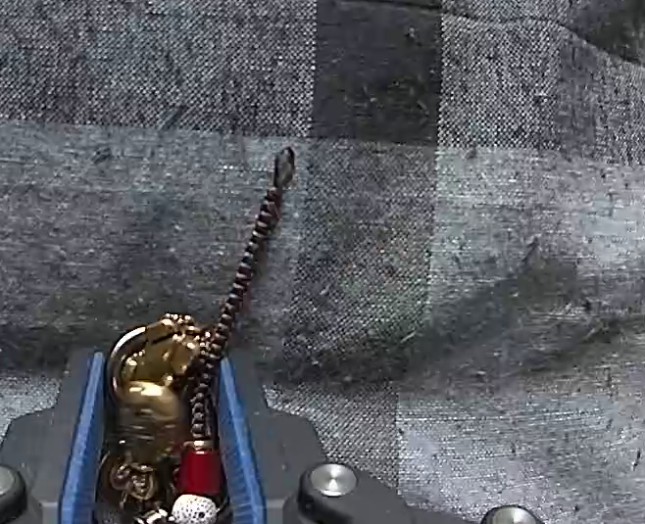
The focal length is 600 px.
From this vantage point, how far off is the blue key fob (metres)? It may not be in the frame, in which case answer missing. missing
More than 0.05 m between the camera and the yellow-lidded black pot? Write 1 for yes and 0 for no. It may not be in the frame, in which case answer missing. missing
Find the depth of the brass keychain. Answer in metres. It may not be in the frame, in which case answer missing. Roughly 0.107 m
